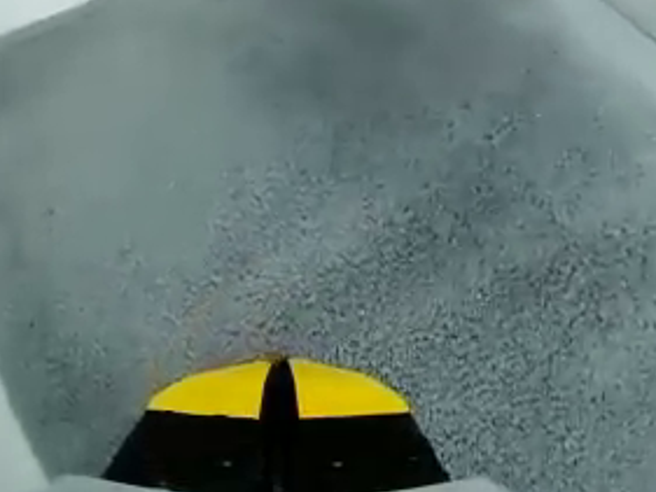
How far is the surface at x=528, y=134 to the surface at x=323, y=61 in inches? 3.1 in
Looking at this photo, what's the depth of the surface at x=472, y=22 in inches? 7.3 in
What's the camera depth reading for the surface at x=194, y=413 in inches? 3.5 in
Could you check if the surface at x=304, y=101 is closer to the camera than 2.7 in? no
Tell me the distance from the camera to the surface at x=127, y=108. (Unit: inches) 6.3 in
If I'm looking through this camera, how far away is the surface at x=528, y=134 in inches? 6.4 in
